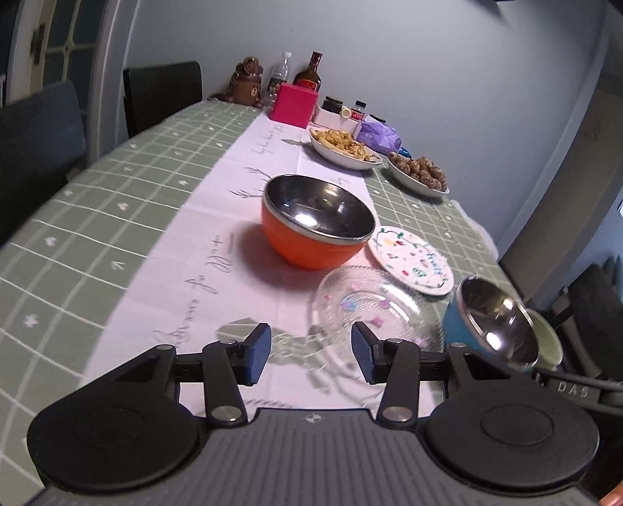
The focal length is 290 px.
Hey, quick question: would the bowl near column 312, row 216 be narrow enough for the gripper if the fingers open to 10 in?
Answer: yep
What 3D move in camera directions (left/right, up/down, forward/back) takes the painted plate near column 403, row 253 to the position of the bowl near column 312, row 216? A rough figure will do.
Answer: 5 in to the left, then 2 in up, then 3 in back
